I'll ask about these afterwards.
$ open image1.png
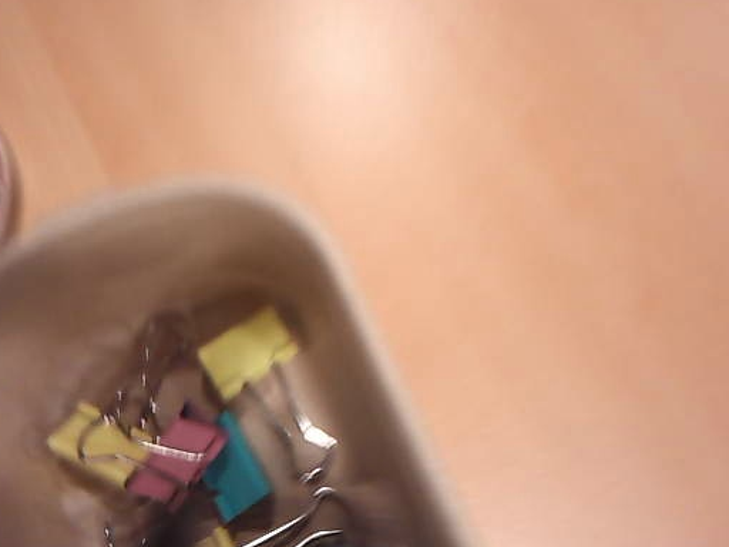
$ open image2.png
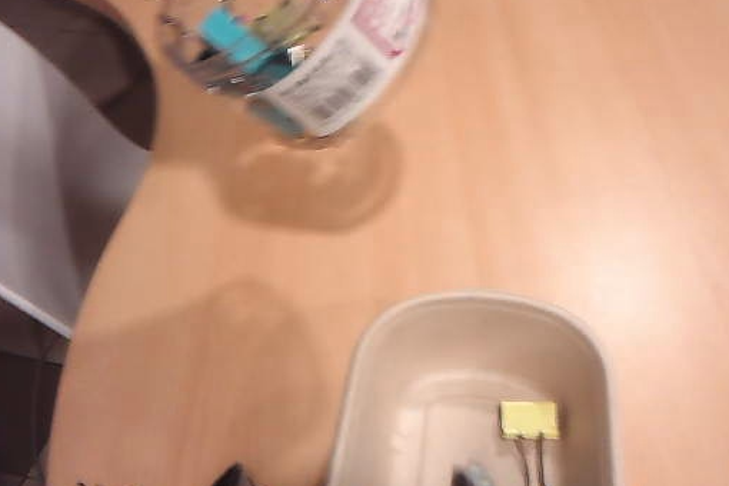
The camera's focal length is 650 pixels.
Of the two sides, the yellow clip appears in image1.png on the left.
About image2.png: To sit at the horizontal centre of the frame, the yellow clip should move left.
